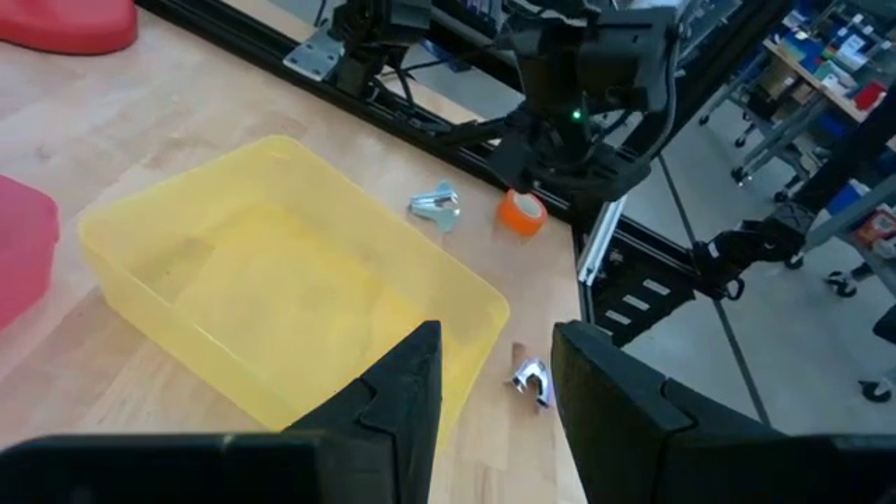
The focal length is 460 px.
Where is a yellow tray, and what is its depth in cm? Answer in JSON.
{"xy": [168, 224], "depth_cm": 33.4}
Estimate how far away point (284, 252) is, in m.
0.401
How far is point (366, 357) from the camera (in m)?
0.371
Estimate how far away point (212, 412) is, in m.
0.293
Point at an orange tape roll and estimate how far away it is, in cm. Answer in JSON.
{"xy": [521, 213], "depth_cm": 58.1}
